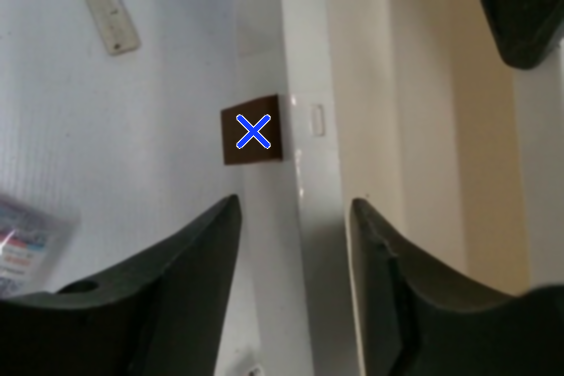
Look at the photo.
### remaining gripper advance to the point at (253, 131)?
1.4 centimeters

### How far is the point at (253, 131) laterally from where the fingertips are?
left by 1.3 centimeters

